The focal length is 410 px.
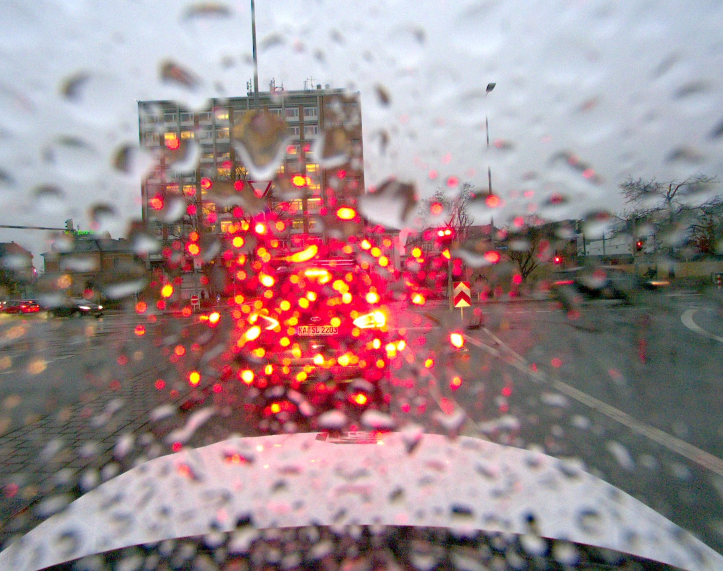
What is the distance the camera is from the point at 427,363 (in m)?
12.6

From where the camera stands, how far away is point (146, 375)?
6.10 metres

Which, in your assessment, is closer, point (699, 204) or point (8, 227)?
point (8, 227)

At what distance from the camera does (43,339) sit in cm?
4999

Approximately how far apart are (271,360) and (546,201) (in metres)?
9.99

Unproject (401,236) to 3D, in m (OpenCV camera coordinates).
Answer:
(1.54, -1.89, 15.99)

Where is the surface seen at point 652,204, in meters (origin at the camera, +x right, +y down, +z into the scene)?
(32.65, -9.03, 47.24)

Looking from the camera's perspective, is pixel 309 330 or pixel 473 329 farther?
pixel 473 329

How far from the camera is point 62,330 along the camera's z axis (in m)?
51.1

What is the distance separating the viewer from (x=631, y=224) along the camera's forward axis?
81.1ft

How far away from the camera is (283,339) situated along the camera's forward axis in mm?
4725

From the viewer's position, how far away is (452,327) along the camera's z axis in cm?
1257

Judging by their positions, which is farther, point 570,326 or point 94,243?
point 94,243

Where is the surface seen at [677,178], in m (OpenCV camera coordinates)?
(35.24, -11.80, 47.12)

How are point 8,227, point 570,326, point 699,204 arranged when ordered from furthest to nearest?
point 699,204
point 8,227
point 570,326

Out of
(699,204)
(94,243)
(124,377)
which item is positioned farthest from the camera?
(94,243)

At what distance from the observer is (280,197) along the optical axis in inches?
498

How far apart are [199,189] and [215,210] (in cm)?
72

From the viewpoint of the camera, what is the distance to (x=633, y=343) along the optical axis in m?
9.15

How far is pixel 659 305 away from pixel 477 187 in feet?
26.3

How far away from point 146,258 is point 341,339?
82512 millimetres

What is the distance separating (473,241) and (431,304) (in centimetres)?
226

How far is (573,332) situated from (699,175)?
4698 centimetres
